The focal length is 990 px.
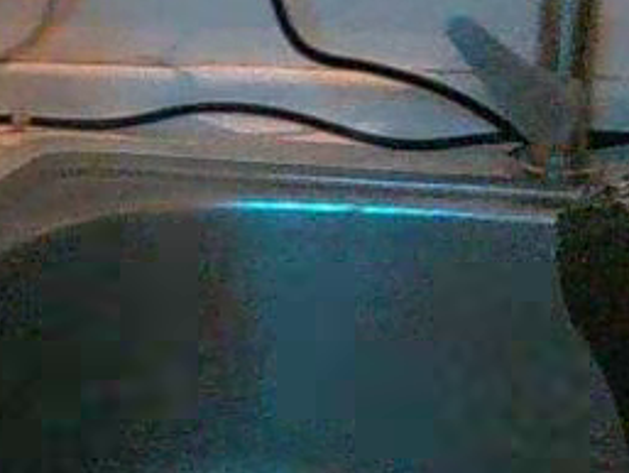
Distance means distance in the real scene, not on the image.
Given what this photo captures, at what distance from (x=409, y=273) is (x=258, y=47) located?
15.2 centimetres

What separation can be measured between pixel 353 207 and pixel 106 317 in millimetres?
121

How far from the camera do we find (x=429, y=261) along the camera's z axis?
1.462ft

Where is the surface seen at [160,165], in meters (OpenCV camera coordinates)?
(-0.077, -0.035, 0.483)

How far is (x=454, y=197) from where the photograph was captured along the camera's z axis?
450mm

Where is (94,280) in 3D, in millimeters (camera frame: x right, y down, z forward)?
(-98, 19, 433)

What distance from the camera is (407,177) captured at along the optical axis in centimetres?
46.3

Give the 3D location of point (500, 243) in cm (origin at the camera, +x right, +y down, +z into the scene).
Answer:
(7.8, 0.2, 43.8)

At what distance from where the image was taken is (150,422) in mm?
461

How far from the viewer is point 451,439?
0.463m

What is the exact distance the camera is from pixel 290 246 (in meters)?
0.453

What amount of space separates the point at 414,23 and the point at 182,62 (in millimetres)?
129

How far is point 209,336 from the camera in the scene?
1.507 ft

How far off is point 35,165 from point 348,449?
20.3 centimetres

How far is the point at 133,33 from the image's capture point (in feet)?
1.731

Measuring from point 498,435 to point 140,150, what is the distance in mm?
219

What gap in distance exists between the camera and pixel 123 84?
0.533 meters
